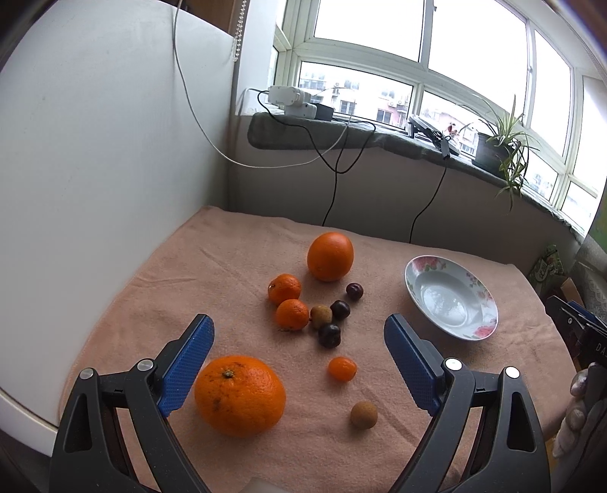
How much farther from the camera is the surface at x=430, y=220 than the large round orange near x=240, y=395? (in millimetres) 414 mm
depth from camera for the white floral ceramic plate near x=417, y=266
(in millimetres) 335 mm
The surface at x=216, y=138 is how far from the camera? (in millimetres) 441 mm
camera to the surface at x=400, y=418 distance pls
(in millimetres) 163 mm
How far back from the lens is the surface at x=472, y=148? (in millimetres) 1021 mm
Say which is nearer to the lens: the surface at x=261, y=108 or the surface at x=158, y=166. the surface at x=158, y=166
